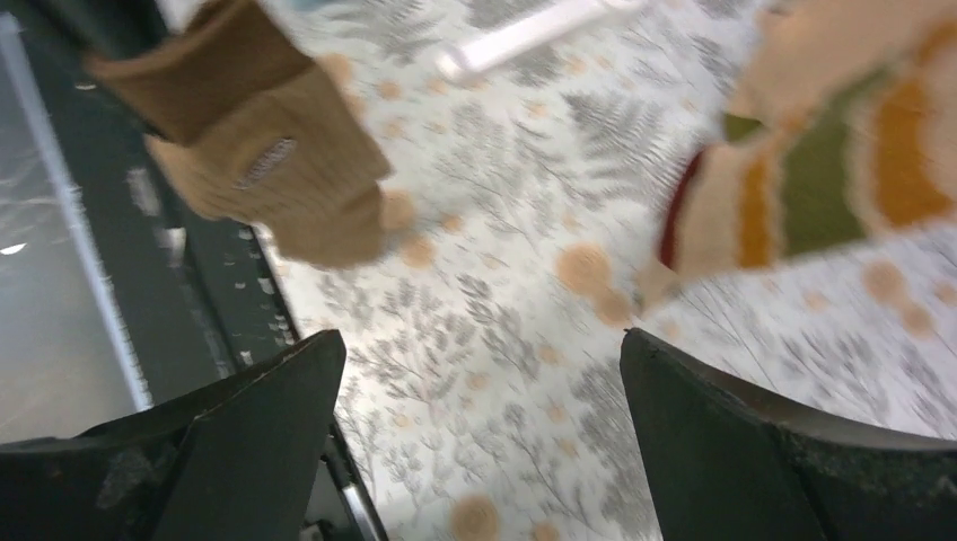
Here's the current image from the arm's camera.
(1) which direction does the floral cloth at (x=540, y=154) need to be dragged to reach the tan sock at (x=270, y=158), right or left?
(1) left
(2) right
Solution: (1)
(2) What depth direction, closer to the camera or farther from it, takes the floral cloth at (x=540, y=154) to the tan sock at (x=270, y=158)?
(1) closer
(2) farther
Solution: (1)
